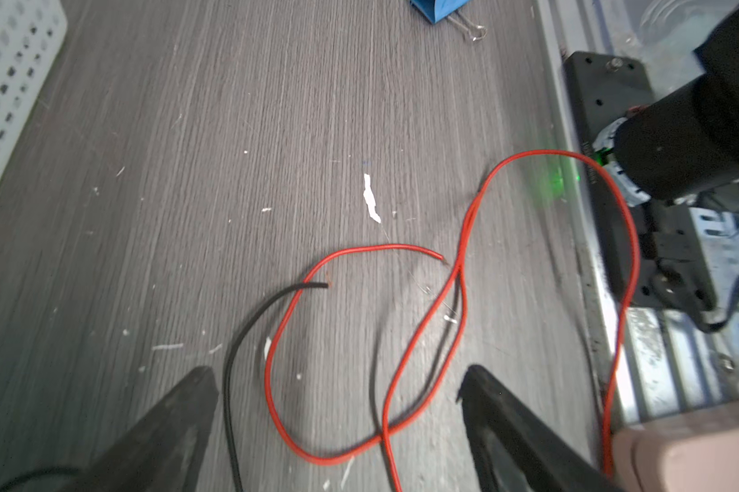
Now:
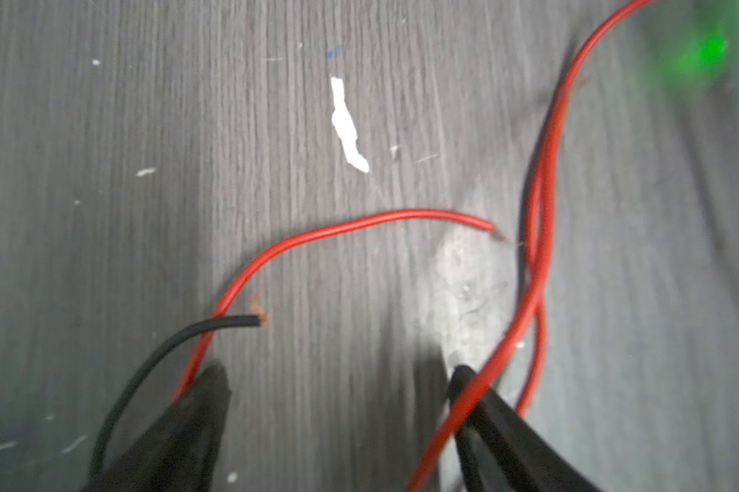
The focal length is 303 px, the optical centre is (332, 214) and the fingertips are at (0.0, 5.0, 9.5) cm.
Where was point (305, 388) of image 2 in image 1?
[341, 332]
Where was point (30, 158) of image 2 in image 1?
[208, 195]
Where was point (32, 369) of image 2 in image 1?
[197, 305]
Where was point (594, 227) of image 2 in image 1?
[495, 264]
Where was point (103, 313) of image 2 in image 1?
[238, 280]
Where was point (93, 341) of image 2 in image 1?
[231, 294]
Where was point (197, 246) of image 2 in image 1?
[290, 250]
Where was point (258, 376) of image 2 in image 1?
[316, 322]
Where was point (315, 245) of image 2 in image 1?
[351, 255]
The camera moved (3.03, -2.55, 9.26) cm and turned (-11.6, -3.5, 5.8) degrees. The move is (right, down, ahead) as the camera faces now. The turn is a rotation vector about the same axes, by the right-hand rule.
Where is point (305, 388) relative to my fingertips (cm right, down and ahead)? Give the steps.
Match in image 1: (341, 332)
Lens distortion: small
Corrected for the turn = (341, 332) rotated by (11.6, 3.5, -5.8) degrees = (367, 264)
Disparity in y = 264 − 388 = -124 px
Pixels from centre = 264 − 214 = 50 px
Depth = (focal length × move down − pixels from centre × move ahead) / disparity = (303 × (-2.55) − 50 × 9.26) / (-124) = (-772.65 − 463) / (-124) = -1235.65 / (-124) = 10.0 cm
Right of the camera ≈ -0.9 cm
Down from the camera ≈ 5.4 cm
Offset = (right, down, depth) − fingertips = (-0.9, 5.4, 10.0) − (0.0, 5.0, 9.5) = (-0.9, 0.4, 0.5) cm
Between the fingers? yes
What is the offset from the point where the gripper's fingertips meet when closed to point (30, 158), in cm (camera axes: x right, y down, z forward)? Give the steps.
Match in image 1: (208, 195)
Lens distortion: small
Corrected for the turn = (208, 195) rotated by (11.6, 3.5, -5.8) degrees = (221, 145)
Disparity in x = 221 − 30 = 191 px
Pixels from centre = 221 − 332 = -111 px
Depth = (focal length × move right − pixels from centre × move ahead) / disparity = (303 × 3.03 − (-111) × 9.26) / 191 = (918.09 − (-1027.86)) / 191 = 1945.95 / 191 = 10.2 cm
Right of the camera ≈ -10.2 cm
Down from the camera ≈ -1.7 cm
Offset = (right, down, depth) − fingertips = (-10.2, -1.7, 10.2) − (0.0, 5.0, 9.5) = (-10.2, -6.7, 0.7) cm
Between the fingers? no
